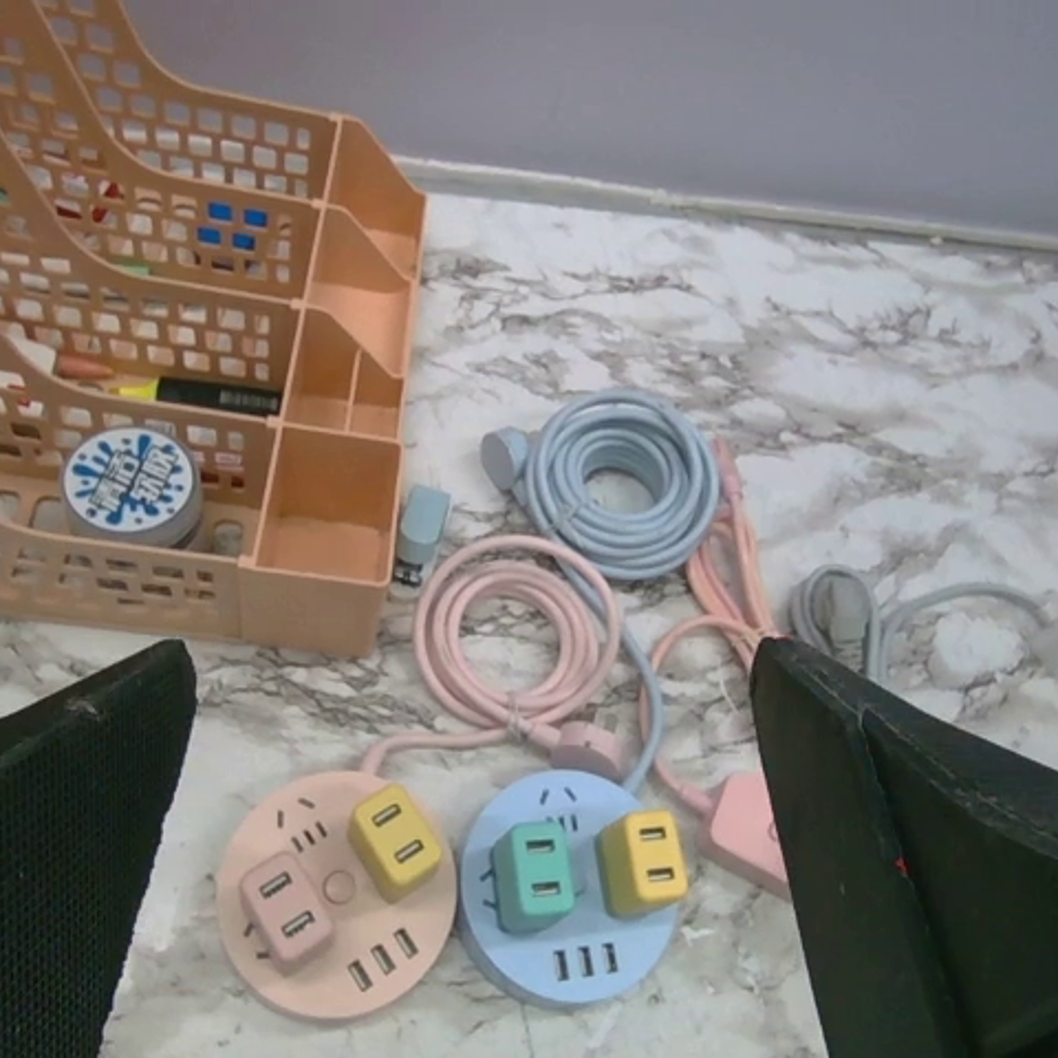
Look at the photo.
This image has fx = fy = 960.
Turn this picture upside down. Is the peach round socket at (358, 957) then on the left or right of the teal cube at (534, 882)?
right

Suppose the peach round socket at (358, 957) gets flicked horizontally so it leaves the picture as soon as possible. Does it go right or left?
left

